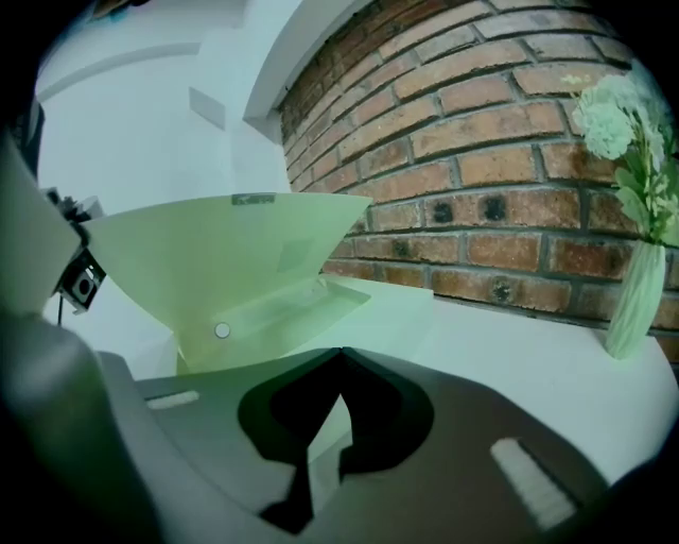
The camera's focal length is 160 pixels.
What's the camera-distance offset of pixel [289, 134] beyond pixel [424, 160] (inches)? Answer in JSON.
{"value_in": 9.8}
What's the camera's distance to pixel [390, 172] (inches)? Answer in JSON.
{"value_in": 10.2}
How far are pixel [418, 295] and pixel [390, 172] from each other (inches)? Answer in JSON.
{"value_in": 8.9}
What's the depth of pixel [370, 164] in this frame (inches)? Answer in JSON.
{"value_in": 11.1}
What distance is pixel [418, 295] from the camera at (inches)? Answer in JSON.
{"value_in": 7.1}
